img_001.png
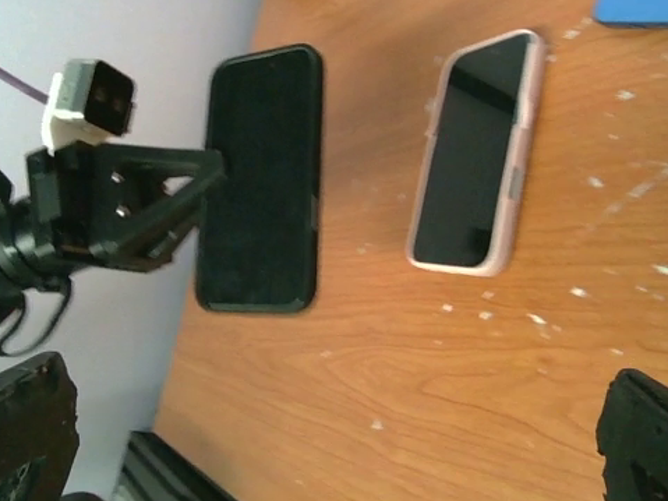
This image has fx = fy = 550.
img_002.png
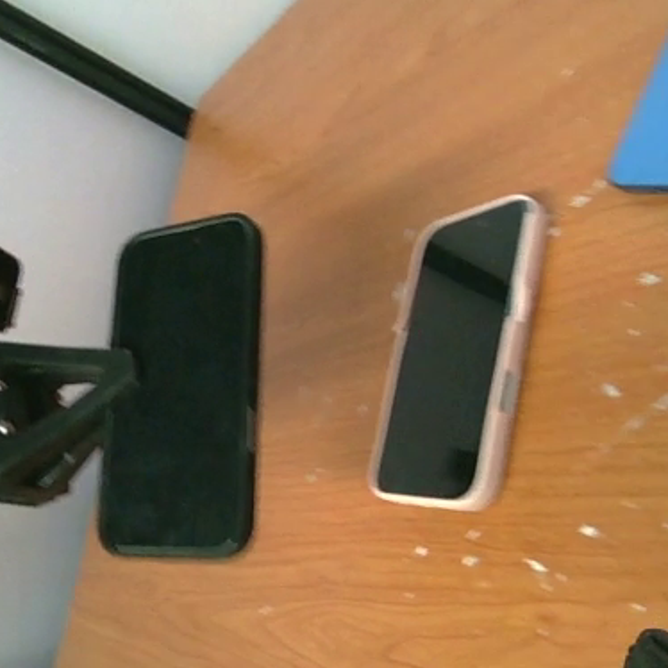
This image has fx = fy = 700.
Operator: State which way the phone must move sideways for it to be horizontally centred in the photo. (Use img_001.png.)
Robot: Left.
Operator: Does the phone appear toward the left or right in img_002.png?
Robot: Right.
